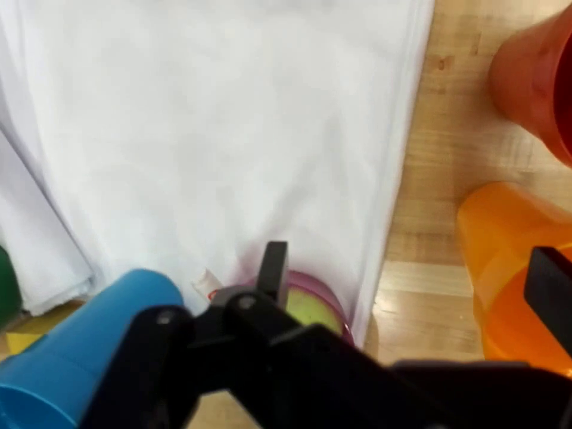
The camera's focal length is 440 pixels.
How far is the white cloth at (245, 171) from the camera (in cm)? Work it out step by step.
True size ~ 28.5 cm
Edge pixels: (42, 171), (400, 171)
Size in the image = 400 - 42 = 358 px
Depth = focal length * true size / size in the image = 440 * 28.5 / 358 = 35.0 cm
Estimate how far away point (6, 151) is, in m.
0.345
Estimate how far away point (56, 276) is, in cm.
36.7
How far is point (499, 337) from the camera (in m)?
0.208
